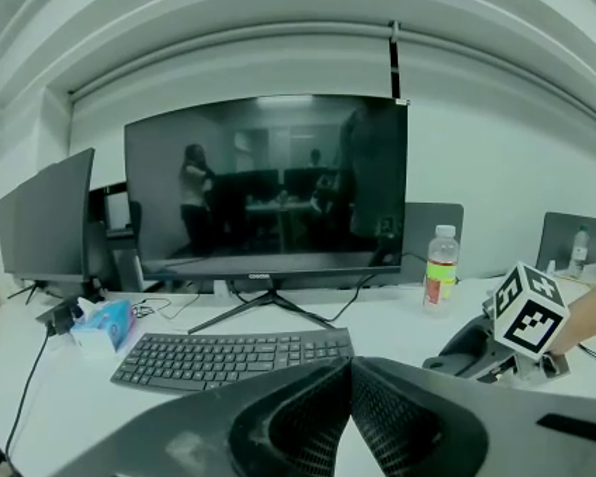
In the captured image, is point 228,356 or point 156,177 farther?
point 156,177

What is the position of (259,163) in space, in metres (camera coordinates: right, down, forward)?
(-0.076, -0.143, 0.406)

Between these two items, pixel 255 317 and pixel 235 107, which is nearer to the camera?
pixel 235 107

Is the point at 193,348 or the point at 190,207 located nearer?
the point at 193,348

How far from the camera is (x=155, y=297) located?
62.4 cm

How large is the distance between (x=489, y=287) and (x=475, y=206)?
433 millimetres

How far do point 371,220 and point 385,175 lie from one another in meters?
0.094

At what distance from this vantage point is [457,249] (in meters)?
0.357

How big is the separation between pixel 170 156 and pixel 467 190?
1021 millimetres

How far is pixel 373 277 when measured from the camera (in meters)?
0.577

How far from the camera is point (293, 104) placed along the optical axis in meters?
0.375

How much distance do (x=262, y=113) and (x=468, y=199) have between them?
86.3 centimetres

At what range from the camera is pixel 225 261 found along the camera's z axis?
457 millimetres

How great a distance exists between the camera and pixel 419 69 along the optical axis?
0.666 meters

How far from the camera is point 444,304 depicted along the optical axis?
374 mm

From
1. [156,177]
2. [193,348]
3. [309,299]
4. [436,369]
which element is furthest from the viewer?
[309,299]

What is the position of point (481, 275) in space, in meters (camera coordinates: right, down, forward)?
(0.860, 0.165, 0.763)

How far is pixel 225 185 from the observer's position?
0.422m

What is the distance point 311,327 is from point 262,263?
16.9cm

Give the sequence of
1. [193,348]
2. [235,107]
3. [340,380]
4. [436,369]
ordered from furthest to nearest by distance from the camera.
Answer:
[235,107], [193,348], [436,369], [340,380]

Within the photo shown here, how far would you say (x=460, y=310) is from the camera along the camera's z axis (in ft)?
1.315

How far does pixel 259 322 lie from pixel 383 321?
0.907 feet

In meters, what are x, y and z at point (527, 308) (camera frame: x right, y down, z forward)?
(0.224, 0.068, 0.127)
